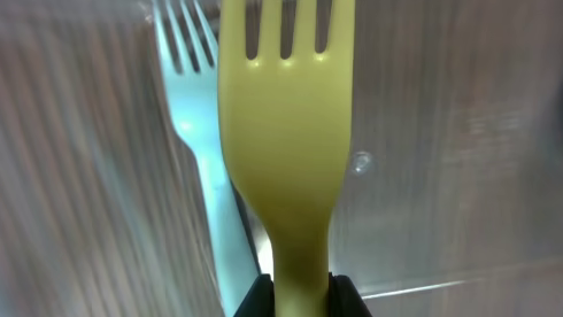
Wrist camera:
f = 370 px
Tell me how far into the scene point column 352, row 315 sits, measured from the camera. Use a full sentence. The photo places point column 352, row 315 at a depth of 2.7 inches.
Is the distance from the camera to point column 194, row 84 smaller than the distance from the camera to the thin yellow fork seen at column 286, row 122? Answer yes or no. No
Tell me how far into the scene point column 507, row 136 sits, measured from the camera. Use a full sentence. The distance from the camera to point column 507, row 136 is 6.9 inches.
